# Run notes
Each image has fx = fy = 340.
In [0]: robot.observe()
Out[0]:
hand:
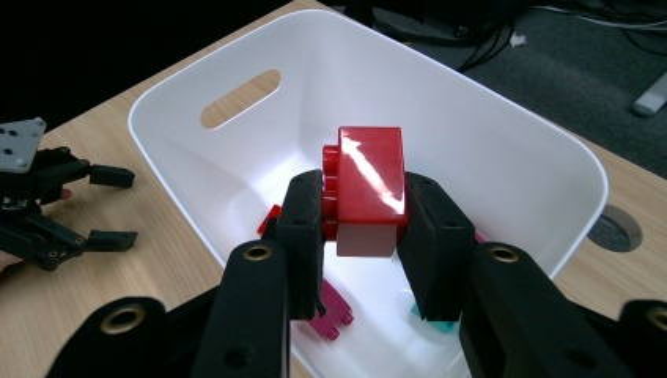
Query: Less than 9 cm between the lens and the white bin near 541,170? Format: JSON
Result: {"value": false}
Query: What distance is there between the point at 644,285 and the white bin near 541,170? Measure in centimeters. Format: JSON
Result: {"value_cm": 17.0}
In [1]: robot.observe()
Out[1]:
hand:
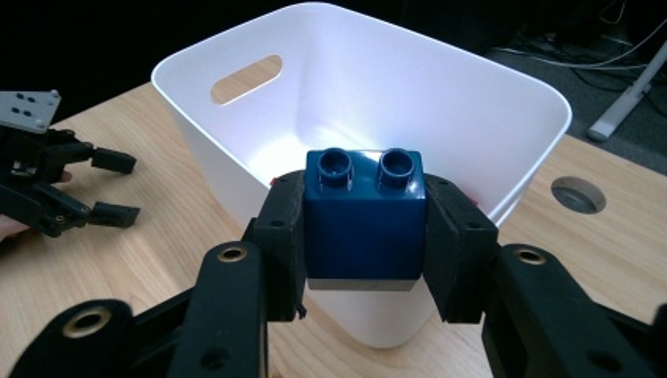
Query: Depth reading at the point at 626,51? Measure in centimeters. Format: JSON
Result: {"value_cm": 159.8}
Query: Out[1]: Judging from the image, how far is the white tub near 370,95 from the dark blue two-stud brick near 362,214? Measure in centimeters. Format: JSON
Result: {"value_cm": 27.3}
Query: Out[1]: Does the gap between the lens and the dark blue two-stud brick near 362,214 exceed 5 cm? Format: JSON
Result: {"value": true}
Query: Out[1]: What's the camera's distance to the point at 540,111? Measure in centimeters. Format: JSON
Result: {"value_cm": 22.6}
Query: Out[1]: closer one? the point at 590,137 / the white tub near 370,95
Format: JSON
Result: {"value": "white tub near 370,95"}
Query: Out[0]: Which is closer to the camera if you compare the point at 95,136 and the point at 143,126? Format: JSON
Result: {"value": "point at 143,126"}
